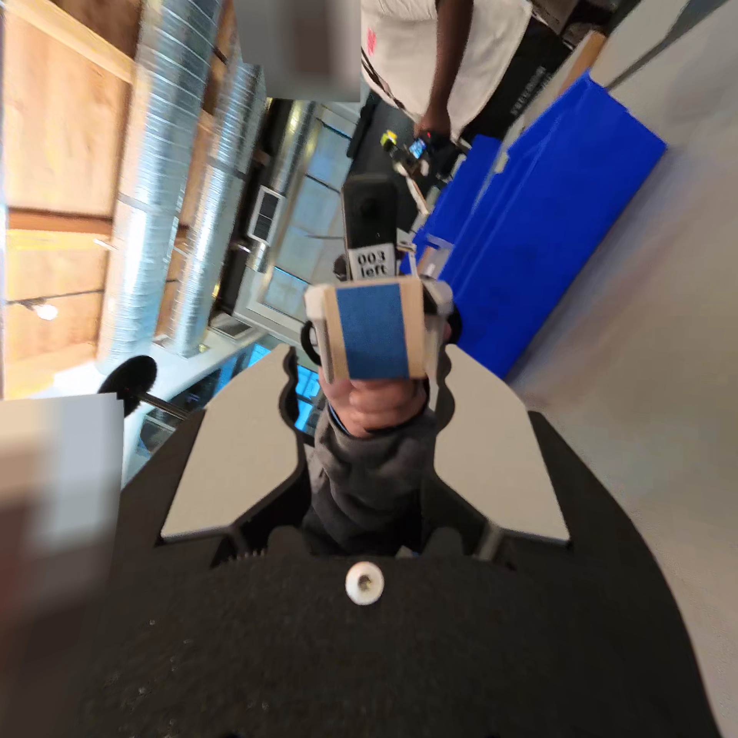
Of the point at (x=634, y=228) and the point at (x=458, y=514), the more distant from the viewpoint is the point at (x=634, y=228).
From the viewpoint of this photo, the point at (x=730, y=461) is 14.1 centimeters away.
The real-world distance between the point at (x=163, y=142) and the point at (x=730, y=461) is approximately 322.7 centimeters.
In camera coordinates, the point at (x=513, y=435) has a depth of 8.2 centimeters.
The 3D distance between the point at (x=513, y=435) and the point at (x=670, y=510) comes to 14.4 centimeters.
